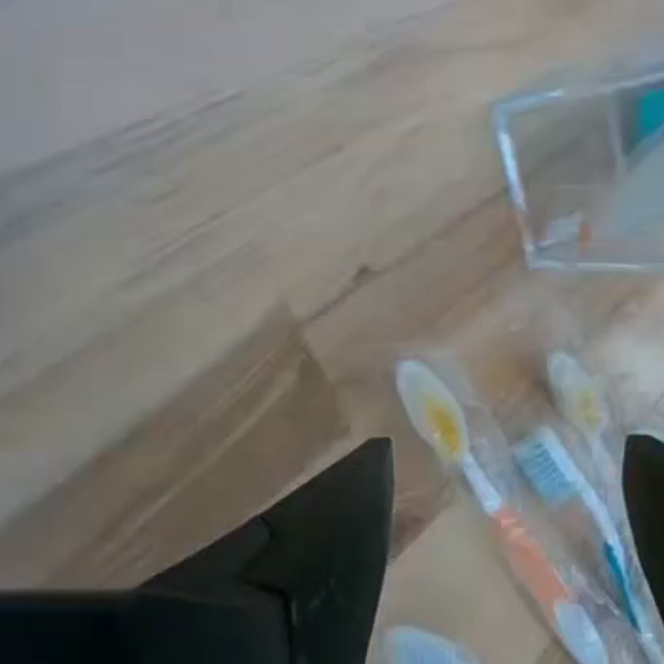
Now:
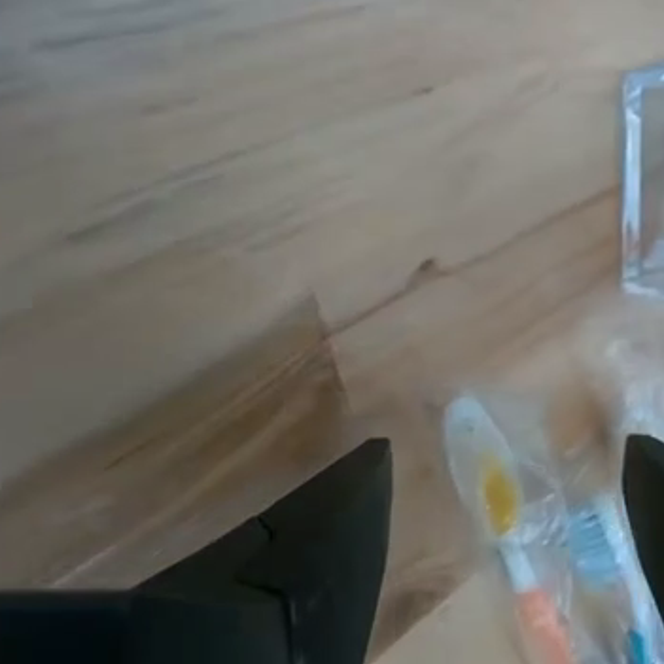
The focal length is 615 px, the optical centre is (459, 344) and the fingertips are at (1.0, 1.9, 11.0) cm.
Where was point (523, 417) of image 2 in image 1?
[464, 371]
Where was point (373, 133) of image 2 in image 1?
[308, 185]
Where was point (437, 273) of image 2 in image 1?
[376, 272]
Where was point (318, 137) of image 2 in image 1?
[269, 193]
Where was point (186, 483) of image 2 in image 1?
[209, 448]
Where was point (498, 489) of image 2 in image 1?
[444, 421]
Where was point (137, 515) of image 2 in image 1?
[176, 475]
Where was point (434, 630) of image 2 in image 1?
[424, 545]
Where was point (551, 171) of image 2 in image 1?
[447, 186]
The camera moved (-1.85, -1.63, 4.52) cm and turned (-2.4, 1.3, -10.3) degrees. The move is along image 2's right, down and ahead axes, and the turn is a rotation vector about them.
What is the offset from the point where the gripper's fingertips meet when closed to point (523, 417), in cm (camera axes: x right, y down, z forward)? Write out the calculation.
In image 1: (464, 371)
Lens distortion: small
With the camera's turn undone = (464, 371) rotated by (2.4, -1.3, 10.3) degrees = (448, 345)
Parallax in x = 448 - 523 = -75 px
Pixels from centre = 448 - 459 = -11 px
Depth = (focal length * move right - pixels from centre * move ahead) / parallax = (615 * (-1.85) - (-11) * 4.52) / (-75) = (-1137.75 - (-49.72)) / (-75) = -1088.03 / (-75) = 14.5 cm
Right of the camera = (x - centre x) * depth / focal length = (523 - 459) * 14.5 / 615 = 1.5 cm
Down from the camera = (y - centre y) * depth / focal length = (417 - 344) * 14.5 / 615 = 1.7 cm
Offset = (right, down, depth) - fingertips = (1.5, 1.7, 14.5) - (1.0, 1.9, 11.0) = (0.5, -0.2, 3.5) cm
Would the fingertips close on that exact spot? no
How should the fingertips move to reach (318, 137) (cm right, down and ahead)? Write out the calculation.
In image 1: (269, 193)
Lens distortion: small
With the camera's turn undone = (269, 193) rotated by (2.4, -1.3, 10.3) degrees = (284, 131)
Parallax in x = 284 - 318 = -34 px
Pixels from centre = 284 - 459 = -175 px
Depth = (focal length * move right - pixels from centre * move ahead) / parallax = (615 * (-1.85) - (-175) * 4.52) / (-34) = (-1137.75 - (-791)) / (-34) = -346.75 / (-34) = 10.2 cm
Right of the camera = (x - centre x) * depth / focal length = (318 - 459) * 10.2 / 615 = -2.3 cm
Down from the camera = (y - centre y) * depth / focal length = (137 - 344) * 10.2 / 615 = -3.4 cm
Offset = (right, down, depth) - fingertips = (-2.3, -3.4, 10.2) - (1.0, 1.9, 11.0) = (-3.3, -5.3, -0.8) cm
Would the fingertips close on that exact spot? no
